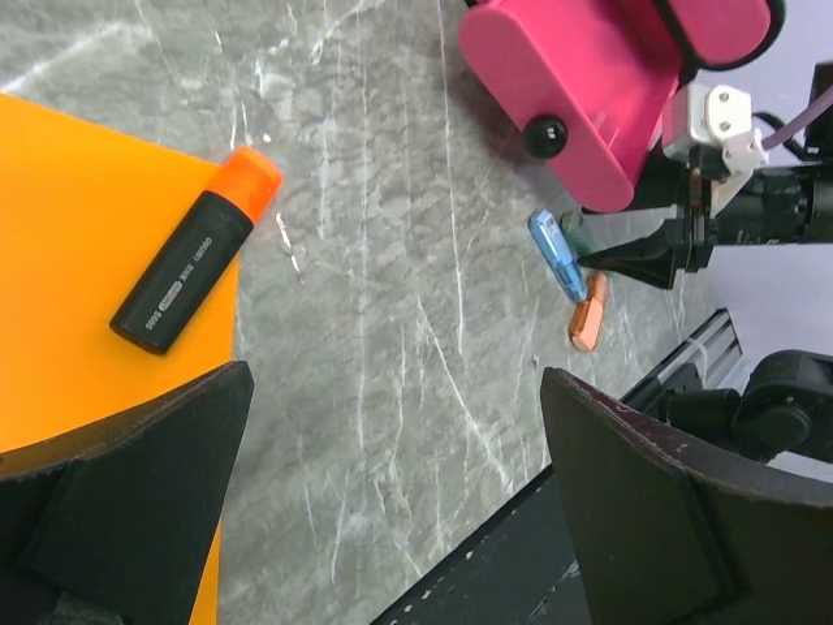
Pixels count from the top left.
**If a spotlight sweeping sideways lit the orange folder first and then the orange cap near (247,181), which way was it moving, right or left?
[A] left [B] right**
[B] right

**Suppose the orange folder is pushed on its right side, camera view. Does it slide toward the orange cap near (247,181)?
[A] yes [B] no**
[B] no

